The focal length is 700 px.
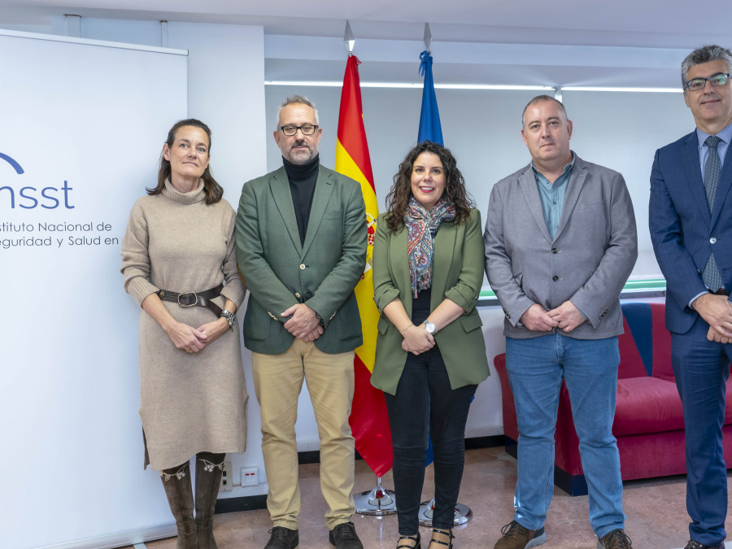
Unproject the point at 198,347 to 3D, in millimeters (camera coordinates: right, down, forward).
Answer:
(-675, 297, 2852)

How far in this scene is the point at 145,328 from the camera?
2.89 m

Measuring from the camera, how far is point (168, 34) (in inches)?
142

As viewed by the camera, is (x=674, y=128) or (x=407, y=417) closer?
(x=407, y=417)

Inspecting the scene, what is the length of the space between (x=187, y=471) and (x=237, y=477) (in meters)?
0.72

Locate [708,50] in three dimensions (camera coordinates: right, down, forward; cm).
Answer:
(126, -83, 253)

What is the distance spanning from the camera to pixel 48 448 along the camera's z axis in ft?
9.97

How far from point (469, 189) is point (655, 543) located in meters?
2.59

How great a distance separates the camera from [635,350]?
4302 millimetres

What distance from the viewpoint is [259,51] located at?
3706mm

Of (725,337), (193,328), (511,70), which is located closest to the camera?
(725,337)

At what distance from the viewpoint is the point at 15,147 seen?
118 inches

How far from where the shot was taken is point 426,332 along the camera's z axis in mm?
2650

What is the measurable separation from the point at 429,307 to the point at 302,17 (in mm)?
1772

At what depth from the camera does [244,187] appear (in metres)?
3.03

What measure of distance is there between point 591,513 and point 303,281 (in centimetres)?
151

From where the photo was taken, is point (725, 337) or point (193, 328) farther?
point (193, 328)

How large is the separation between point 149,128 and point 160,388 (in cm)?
120

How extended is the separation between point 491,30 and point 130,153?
2.11m

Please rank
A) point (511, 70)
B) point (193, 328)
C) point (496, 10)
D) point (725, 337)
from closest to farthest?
point (725, 337)
point (193, 328)
point (496, 10)
point (511, 70)

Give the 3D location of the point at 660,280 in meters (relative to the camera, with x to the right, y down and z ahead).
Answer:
(2.12, 0.04, 4.93)

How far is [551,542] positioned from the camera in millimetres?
2980

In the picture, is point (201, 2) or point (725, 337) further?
point (201, 2)
